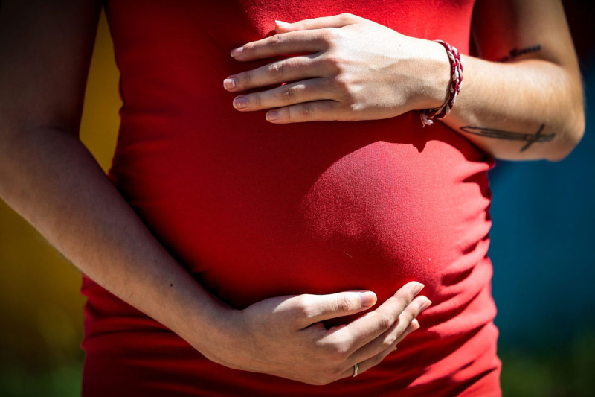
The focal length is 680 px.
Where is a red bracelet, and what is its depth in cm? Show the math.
Location: (451, 87)
Edge pixels: (431, 124), (458, 51)
Apparent size = sqrt((458 - 431)^2 + (124 - 51)^2) = 78 px
True size: about 6.0 cm
Distance = focal length * true size / apparent size = 680 * 6.0 / 78 = 52.3 cm
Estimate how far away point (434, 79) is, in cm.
50.8
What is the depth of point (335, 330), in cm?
48.3
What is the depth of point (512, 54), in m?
0.609
